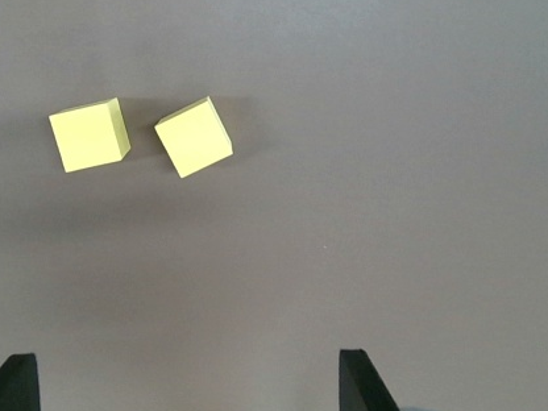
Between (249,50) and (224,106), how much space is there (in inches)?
2.61

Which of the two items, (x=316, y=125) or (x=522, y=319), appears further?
(x=522, y=319)

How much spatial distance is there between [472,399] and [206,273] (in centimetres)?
39.6

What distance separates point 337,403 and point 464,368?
0.170 m

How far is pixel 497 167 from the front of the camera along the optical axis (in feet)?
2.030

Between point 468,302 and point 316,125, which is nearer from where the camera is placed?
point 316,125

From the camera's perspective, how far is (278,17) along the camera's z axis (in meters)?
0.541

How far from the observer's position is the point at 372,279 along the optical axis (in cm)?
64.8

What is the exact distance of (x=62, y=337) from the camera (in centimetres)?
63.2

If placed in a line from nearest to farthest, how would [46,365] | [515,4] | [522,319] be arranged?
[515,4] → [46,365] → [522,319]

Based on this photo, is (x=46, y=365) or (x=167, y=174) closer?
(x=167, y=174)

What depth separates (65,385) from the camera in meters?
0.653

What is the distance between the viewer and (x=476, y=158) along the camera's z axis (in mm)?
613

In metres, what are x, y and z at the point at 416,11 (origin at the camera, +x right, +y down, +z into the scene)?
(0.153, -0.210, 0.554)

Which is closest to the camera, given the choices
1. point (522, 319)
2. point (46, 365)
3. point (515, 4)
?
point (515, 4)

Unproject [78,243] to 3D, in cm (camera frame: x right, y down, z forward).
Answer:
(-23.5, 4.5, 59.5)

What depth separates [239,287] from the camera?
0.634 m

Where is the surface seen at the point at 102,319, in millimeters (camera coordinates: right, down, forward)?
(-216, 143, 629)

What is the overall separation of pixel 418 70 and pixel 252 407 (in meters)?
0.472

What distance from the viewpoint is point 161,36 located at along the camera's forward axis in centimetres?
53.3

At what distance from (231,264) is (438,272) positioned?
0.254 meters

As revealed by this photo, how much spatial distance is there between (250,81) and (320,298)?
28.1 centimetres

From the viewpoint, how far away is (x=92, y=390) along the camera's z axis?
0.659 meters
